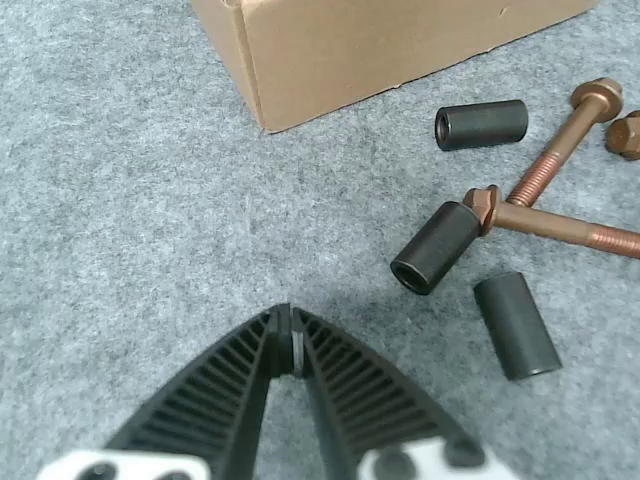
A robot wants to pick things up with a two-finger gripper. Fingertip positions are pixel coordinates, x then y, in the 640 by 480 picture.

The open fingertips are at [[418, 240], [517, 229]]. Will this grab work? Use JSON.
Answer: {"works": false, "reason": "misses"}

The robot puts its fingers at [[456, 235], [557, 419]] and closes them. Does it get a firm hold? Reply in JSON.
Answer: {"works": false, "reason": "blocked"}

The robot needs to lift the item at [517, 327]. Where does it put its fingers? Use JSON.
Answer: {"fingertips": [[456, 342], [560, 317]]}

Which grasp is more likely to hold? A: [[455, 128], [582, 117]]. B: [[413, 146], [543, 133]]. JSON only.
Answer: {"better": "B", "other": "finger_hits_object"}

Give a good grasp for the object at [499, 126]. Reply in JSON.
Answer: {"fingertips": [[451, 171], [494, 98]]}

